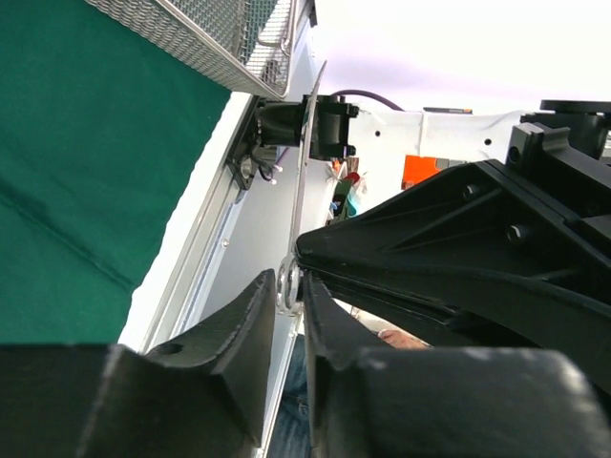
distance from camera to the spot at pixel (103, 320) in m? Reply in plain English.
Estimated at 0.293 metres.
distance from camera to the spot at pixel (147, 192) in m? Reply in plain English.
Estimated at 0.323 metres.
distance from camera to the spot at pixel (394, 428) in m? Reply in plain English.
Estimated at 0.030 metres.
